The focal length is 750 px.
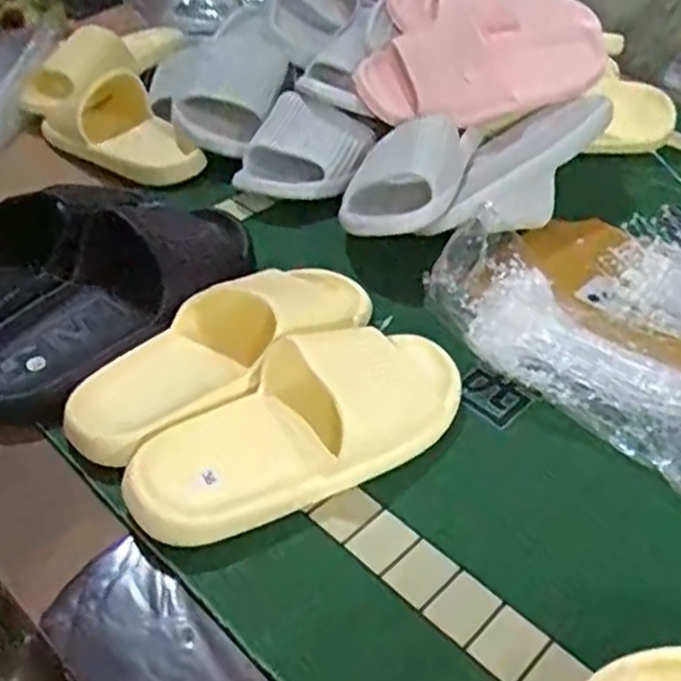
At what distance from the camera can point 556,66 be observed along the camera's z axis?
82.7 cm

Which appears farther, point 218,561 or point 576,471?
point 576,471

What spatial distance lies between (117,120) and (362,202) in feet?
1.647

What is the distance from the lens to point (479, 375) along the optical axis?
0.592m

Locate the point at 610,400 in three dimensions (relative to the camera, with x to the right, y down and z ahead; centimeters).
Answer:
(19.3, 4.3, 53.8)

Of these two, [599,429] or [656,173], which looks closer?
[599,429]

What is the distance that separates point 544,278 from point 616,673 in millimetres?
318

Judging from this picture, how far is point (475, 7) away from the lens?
0.787 meters

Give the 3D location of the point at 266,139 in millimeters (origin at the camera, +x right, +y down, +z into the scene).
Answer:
(-83, -225, 835)

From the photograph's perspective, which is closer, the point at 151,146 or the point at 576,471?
the point at 576,471

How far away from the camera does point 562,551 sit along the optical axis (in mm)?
478

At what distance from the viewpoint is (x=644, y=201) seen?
0.778m

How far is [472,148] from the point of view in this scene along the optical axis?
0.776 m

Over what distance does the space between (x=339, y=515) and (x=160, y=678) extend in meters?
0.140

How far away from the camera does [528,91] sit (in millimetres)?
802

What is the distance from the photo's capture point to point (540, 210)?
0.727 meters

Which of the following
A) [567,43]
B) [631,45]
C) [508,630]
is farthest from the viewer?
[631,45]

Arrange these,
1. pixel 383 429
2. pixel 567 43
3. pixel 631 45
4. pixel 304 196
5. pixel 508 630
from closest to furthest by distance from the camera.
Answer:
1. pixel 508 630
2. pixel 383 429
3. pixel 304 196
4. pixel 567 43
5. pixel 631 45

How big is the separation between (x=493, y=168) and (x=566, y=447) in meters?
0.320

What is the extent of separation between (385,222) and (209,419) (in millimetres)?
272

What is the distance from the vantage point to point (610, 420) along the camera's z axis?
0.533 meters

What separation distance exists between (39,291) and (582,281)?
473 millimetres

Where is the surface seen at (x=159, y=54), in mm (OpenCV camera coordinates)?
(-243, -384, 1003)
